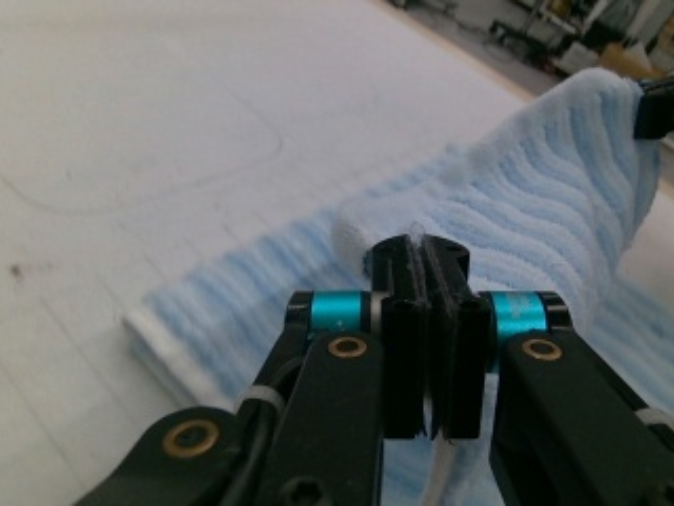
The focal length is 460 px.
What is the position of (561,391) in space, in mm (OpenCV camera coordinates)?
(31, 19, 60)

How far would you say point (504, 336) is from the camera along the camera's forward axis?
0.079 m

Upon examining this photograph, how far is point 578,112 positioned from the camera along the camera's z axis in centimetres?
20.9

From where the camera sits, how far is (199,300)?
0.189 metres

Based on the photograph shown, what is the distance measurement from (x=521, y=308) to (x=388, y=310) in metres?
0.024

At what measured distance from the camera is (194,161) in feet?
0.823

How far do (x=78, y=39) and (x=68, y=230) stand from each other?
0.571 feet

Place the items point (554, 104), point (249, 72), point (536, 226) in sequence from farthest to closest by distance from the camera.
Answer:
point (249, 72) > point (554, 104) > point (536, 226)

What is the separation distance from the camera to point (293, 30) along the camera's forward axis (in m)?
0.426

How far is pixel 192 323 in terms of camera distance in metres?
0.181

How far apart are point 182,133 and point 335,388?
0.236 meters

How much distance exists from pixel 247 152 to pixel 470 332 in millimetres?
220

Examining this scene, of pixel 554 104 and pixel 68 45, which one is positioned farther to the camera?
pixel 68 45

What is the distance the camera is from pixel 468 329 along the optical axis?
7.6cm

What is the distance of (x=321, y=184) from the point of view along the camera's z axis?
27.0 cm

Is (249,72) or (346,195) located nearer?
(346,195)

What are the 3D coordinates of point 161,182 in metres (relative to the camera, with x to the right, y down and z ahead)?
(-0.086, -0.035, 0.232)

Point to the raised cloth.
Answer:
[557, 199]
